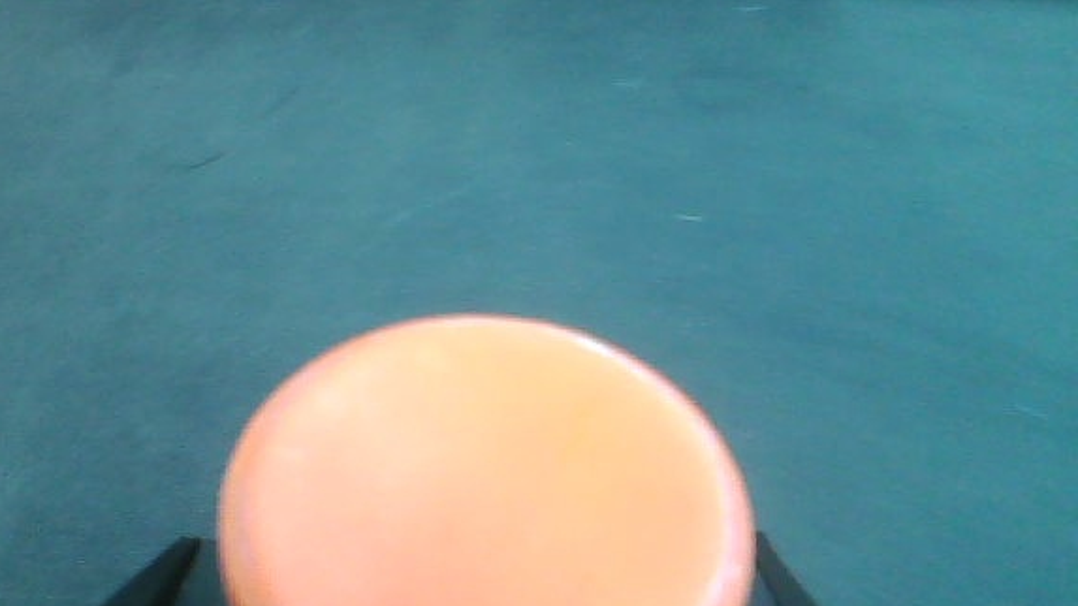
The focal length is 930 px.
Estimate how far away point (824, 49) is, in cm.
59.9
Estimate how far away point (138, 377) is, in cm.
40.0
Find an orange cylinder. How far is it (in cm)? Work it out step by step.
Pixel: (486, 522)
Opposite edges: (222, 570), (751, 570)
Apparent size = 751 - 222 = 529 px
Real size ≈ 4.4 cm
Depth = focal length × real size / apparent size = 930 × 4.4 / 529 = 7.7 cm
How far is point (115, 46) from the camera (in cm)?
56.9
